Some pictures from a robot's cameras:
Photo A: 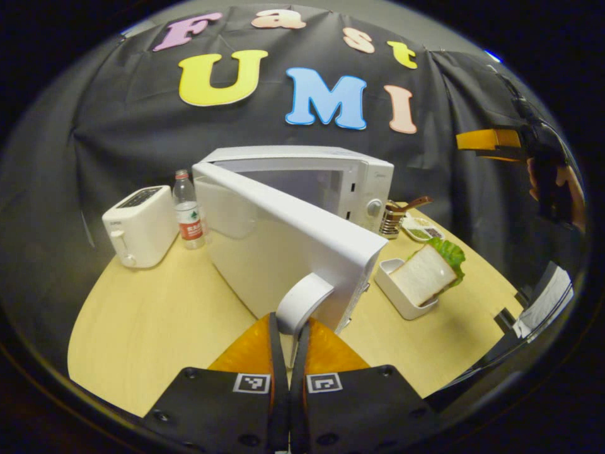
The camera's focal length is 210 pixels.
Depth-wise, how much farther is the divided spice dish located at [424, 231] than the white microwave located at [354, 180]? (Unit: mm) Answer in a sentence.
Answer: The depth gap between the white microwave located at [354, 180] and the farther divided spice dish located at [424, 231] is 208 millimetres.
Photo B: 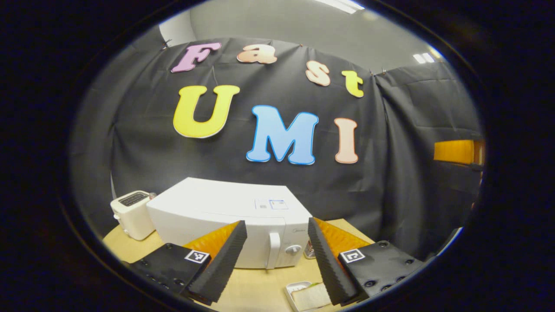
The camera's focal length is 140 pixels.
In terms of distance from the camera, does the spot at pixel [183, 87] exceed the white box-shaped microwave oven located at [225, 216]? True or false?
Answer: True
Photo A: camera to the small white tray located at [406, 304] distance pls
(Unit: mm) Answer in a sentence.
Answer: The depth at the small white tray located at [406, 304] is 328 millimetres.
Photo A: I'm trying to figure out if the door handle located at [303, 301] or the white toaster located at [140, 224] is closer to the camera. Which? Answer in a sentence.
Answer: Looking at the door handle located at [303, 301] and the white toaster located at [140, 224], the camera sits closer to the door handle.
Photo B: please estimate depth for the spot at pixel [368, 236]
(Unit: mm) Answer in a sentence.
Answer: The spot at pixel [368, 236] lies at roughly 693 millimetres from the camera.
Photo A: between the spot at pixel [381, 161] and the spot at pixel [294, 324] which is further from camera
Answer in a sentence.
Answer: Of the spot at pixel [381, 161] and the spot at pixel [294, 324], the camera is farther from the spot at pixel [381, 161].
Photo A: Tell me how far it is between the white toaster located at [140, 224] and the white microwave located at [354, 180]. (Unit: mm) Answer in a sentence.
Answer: In the real scene, the white toaster located at [140, 224] and the white microwave located at [354, 180] are separated by 512 millimetres, point to point.
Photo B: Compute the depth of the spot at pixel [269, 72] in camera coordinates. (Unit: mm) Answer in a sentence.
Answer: The spot at pixel [269, 72] lies at roughly 654 millimetres from the camera.
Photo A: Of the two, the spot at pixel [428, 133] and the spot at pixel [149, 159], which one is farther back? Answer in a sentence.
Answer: Of the spot at pixel [428, 133] and the spot at pixel [149, 159], the one with the larger depth is the spot at pixel [428, 133].
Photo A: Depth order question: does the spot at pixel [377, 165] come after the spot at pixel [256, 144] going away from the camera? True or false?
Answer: False
